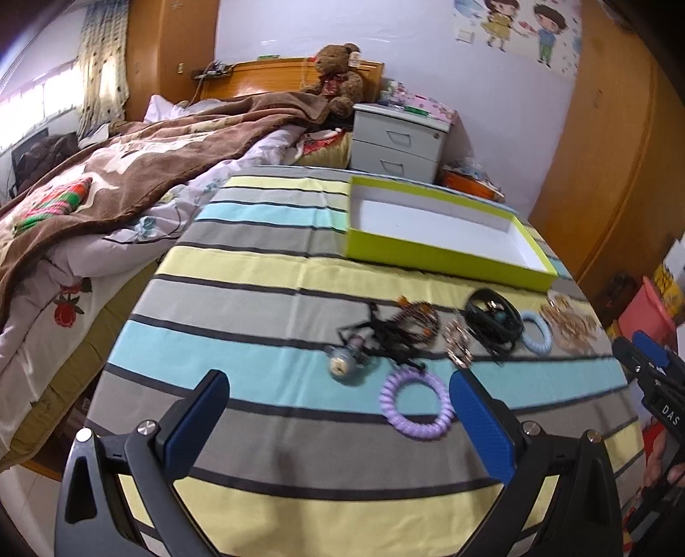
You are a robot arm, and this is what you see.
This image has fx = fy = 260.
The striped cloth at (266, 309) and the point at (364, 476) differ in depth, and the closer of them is the point at (364, 476).
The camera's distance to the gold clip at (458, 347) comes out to 7.9 inches.
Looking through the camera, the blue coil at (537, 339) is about 8.6 inches away.
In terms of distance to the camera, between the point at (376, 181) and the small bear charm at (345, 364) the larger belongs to the point at (376, 181).
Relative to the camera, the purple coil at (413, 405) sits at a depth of 6.4 inches.
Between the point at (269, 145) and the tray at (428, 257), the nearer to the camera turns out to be the tray at (428, 257).
